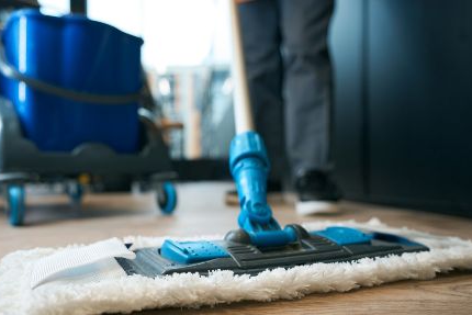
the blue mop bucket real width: 0.323 m
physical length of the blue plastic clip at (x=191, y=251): 0.078 m
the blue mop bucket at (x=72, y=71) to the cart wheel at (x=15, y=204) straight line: 0.329 m
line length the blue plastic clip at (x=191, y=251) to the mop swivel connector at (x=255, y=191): 0.128 m
